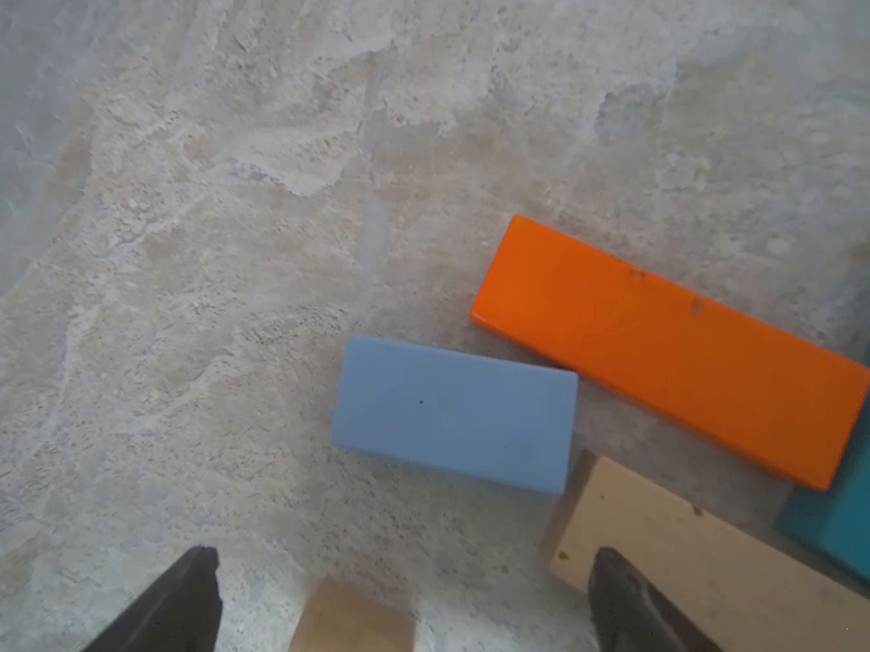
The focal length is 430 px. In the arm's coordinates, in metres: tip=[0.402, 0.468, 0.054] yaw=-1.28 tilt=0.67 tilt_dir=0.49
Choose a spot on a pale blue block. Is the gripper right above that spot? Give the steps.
Pale blue block: pixel (471, 414)
Spot straight below the gripper: (418, 527)
Gap right in the picture ≈ 0.016 m
Gap up in the picture ≈ 0.030 m
Picture right, in the arm's axes = (cos(yaw), sin(yaw)) = (cos(-1.28), sin(-1.28)) = (0.287, -0.958)
Picture up, in the arm's axes = (-sin(yaw), cos(yaw)) = (0.958, 0.287)
Move = gap right * picture right + gap up * picture up = 0.016 * (0.287, -0.958) + 0.030 * (0.958, 0.287) = (0.033, -0.007) m
Goal = tip + move = (0.402, 0.468) + (0.033, -0.007) = (0.435, 0.461) m
Distance to move = sqrt(0.033^2 + (-0.007)^2) = 0.034 m
Lined up (within 0.02 m)? 0.034 >= 0.02, so no
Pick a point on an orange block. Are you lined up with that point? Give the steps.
Orange block: pixel (754, 387)
Spot straight below the gripper: (418, 527)
Gap right in the picture ≈ 0.085 m
Gap up in the picture ≈ 0.036 m
Picture right, in the arm's axes = (cos(yaw), sin(yaw)) = (cos(-1.28), sin(-1.28)) = (0.287, -0.958)
Picture up, in the arm's axes = (-sin(yaw), cos(yaw)) = (0.958, 0.287)
Move = gap right * picture right + gap up * picture up = 0.085 * (0.287, -0.958) + 0.036 * (0.958, 0.287) = (0.059, -0.071) m
Goal = tip + move = (0.402, 0.468) + (0.059, -0.071) = (0.461, 0.397) m
Distance to move = sqrt(0.059^2 + (-0.071)^2) = 0.092 m
Lined up (within 0.02 m)? 0.092 >= 0.02, so no
